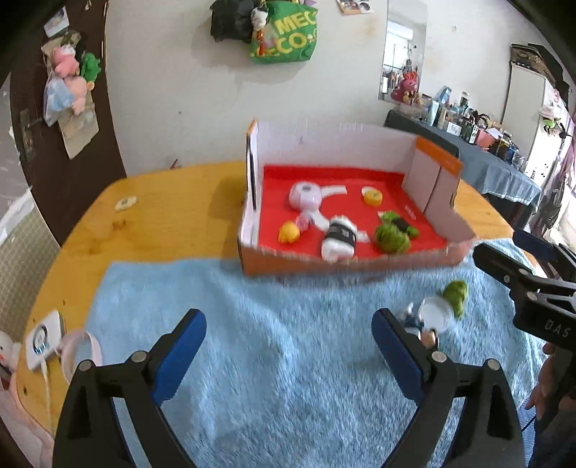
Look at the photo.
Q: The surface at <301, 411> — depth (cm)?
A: 13.3cm
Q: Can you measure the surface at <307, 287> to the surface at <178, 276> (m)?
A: 0.137m
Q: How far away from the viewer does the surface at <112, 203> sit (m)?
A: 0.338m
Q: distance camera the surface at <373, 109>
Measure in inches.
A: 43.9in
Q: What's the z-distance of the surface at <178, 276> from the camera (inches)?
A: 8.5in
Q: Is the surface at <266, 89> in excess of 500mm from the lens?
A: yes
